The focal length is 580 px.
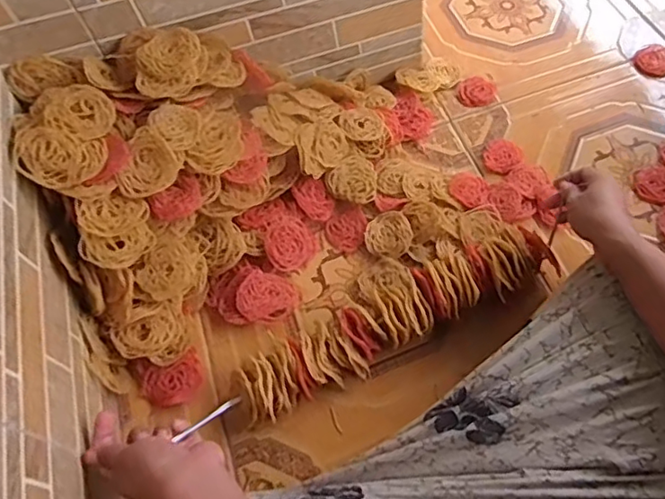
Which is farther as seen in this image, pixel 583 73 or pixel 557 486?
pixel 583 73

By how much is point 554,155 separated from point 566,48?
0.24 meters

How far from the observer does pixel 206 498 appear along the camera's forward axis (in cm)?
47.3

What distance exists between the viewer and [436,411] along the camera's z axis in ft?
1.83

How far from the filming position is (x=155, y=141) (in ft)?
2.10

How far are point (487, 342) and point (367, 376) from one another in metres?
0.14

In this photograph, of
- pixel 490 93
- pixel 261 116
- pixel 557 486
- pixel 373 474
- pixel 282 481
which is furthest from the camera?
pixel 490 93

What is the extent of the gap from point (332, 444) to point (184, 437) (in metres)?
0.15

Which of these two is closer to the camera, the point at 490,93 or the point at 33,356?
the point at 33,356

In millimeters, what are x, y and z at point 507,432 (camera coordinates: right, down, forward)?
(156, 162, 514)

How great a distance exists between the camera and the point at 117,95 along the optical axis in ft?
2.17

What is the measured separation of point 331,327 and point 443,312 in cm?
12.2

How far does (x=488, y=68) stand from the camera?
868 millimetres

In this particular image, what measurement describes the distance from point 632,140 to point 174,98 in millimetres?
606

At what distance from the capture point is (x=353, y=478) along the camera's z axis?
552 mm

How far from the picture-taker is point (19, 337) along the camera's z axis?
538 millimetres

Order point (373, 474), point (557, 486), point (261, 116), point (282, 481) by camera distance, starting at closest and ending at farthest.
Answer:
point (557, 486) → point (373, 474) → point (282, 481) → point (261, 116)

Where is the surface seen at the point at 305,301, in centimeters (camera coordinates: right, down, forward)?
(-2.8, 6.0, 71.7)

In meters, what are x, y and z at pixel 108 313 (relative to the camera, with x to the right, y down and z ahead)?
(-0.229, 0.063, 0.665)

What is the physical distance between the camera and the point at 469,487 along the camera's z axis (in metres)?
0.50

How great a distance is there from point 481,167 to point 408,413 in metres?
0.34

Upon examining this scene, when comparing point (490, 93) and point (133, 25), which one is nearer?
point (133, 25)

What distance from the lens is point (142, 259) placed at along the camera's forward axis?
0.67m
